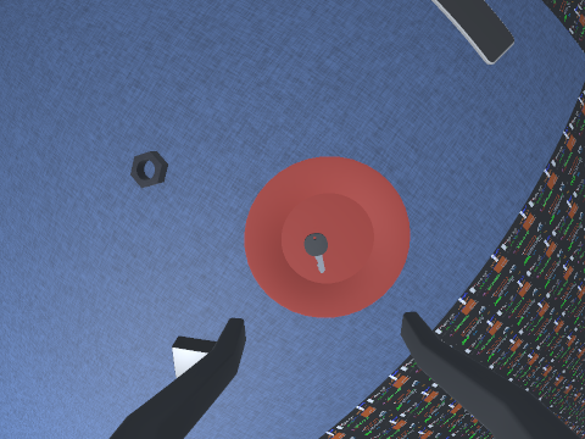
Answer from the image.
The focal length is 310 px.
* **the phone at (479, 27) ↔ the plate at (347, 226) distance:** 318 mm
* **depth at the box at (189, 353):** 370 mm
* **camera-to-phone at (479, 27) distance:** 302 mm
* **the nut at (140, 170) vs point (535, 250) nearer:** the nut at (140, 170)
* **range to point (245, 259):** 374 mm
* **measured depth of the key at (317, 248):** 362 mm
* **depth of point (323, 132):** 343 mm
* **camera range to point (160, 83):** 333 mm
